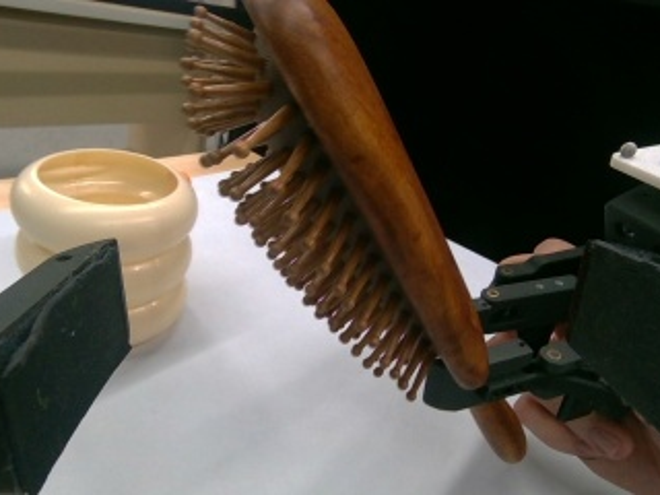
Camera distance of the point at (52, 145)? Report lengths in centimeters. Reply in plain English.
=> From where the picture was taken, the point at (52, 145) is about 142.7 centimeters away.
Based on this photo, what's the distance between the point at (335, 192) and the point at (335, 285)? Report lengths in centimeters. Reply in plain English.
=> Between the point at (335, 192) and the point at (335, 285), the distance is 2.4 centimeters.
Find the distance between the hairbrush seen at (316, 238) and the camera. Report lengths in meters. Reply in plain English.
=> The hairbrush seen at (316, 238) sits 0.109 meters from the camera.
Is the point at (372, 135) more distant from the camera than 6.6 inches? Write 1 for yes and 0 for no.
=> 0
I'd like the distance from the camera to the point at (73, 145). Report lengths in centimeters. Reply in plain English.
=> Looking through the camera, the point at (73, 145) is about 147.6 centimeters away.
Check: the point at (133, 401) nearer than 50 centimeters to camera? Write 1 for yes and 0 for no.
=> 1
